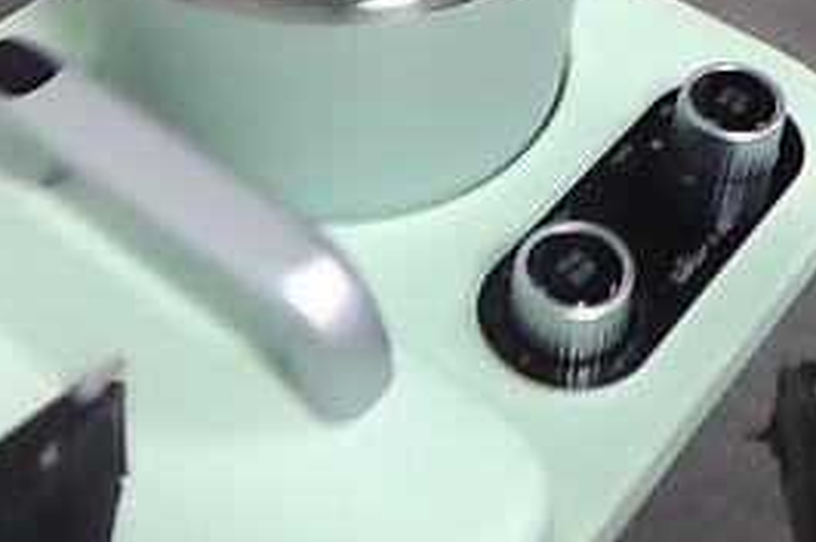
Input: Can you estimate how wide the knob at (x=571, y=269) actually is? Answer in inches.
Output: around 1.3in
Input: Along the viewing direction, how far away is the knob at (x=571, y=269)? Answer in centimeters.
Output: around 38.0cm
